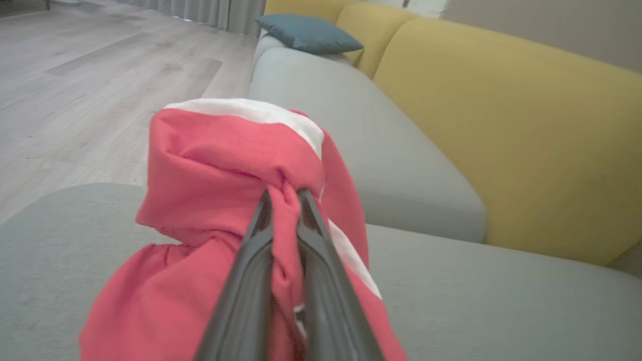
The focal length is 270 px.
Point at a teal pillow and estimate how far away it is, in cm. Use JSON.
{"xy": [305, 33], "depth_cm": 143.6}
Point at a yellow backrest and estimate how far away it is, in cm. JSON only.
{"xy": [527, 110], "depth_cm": 60.5}
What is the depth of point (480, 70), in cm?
76.6
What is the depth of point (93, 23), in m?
2.072
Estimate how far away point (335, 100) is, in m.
0.799
